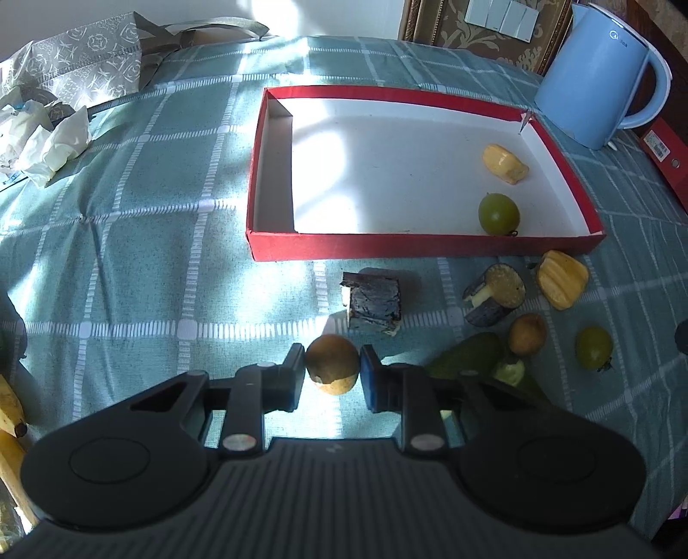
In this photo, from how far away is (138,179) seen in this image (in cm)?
24.8

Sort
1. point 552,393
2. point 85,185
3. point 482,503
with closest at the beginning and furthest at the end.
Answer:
point 482,503
point 552,393
point 85,185

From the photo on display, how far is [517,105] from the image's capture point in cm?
38.2

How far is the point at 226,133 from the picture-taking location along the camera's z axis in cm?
28.4

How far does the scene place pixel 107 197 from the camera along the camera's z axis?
0.777ft

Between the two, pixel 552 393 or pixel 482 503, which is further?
pixel 552 393

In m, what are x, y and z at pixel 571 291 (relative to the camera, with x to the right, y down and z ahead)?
(0.193, 0.015, 0.207)

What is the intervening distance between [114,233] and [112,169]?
0.09m

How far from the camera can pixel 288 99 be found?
0.941 feet

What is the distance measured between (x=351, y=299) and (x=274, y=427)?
0.09m

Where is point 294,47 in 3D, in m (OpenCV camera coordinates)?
(-0.059, -0.341, 0.397)

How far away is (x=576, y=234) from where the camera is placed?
25.5cm

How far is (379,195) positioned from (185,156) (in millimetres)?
183

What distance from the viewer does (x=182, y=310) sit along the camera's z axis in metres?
0.19

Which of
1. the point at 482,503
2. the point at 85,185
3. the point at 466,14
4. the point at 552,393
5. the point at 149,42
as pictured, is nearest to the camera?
the point at 482,503

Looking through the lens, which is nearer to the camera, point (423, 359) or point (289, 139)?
point (423, 359)

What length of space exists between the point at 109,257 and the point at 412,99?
1.062 ft

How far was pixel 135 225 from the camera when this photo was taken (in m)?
0.22

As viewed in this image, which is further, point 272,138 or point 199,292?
point 272,138

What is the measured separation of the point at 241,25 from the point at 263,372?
1.622ft

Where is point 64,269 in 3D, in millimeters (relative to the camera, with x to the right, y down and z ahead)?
(-224, -3, 198)

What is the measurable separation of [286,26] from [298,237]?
2.001 ft

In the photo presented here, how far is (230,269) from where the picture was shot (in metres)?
0.21
